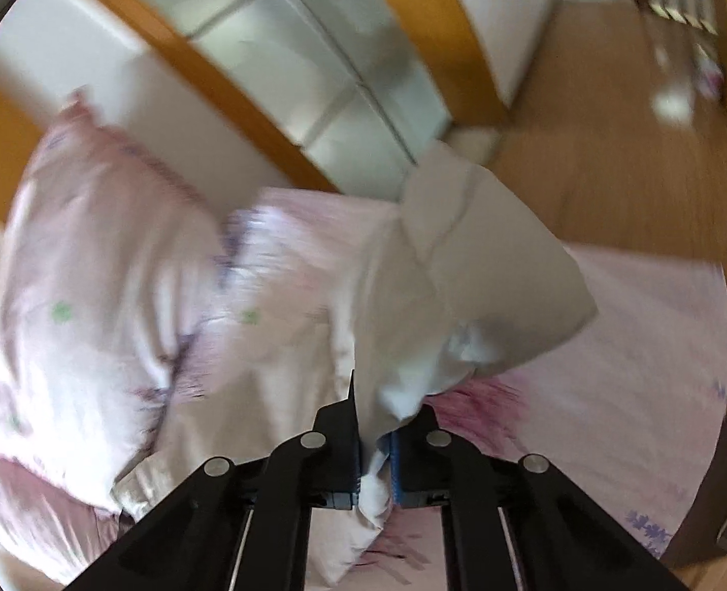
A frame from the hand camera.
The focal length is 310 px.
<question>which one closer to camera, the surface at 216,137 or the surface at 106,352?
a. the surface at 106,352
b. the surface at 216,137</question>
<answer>a</answer>
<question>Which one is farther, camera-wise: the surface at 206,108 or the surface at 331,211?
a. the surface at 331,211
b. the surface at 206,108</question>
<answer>b</answer>
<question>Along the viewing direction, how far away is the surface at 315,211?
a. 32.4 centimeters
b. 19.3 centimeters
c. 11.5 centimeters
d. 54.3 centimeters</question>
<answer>a</answer>
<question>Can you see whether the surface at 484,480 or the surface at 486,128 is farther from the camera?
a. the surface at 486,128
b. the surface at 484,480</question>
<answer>a</answer>
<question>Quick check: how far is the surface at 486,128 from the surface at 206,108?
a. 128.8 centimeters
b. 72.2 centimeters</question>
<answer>a</answer>
